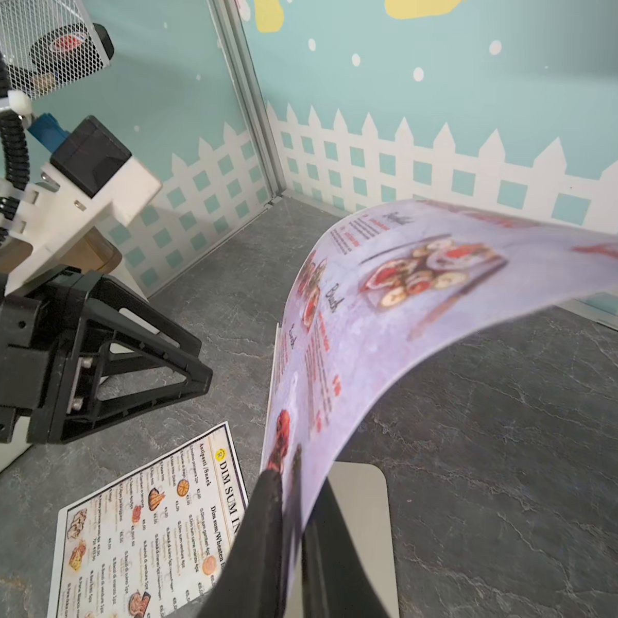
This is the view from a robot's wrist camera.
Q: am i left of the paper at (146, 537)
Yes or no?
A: no
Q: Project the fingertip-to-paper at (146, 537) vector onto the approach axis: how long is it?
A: I'd say 5.9 inches.
